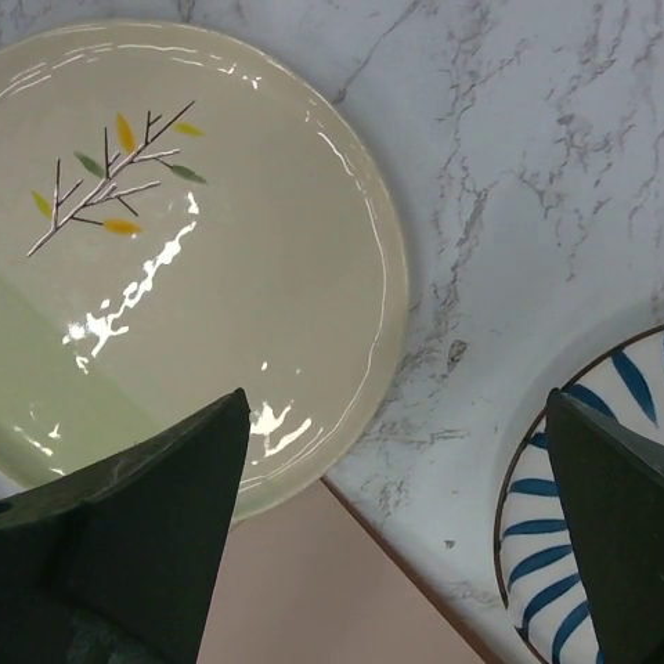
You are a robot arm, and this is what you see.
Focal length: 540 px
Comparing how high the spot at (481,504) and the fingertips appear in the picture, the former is lower.
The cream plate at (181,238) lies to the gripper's left.
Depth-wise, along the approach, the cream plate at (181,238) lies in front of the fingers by 100 mm.
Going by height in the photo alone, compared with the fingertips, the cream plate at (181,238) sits higher.
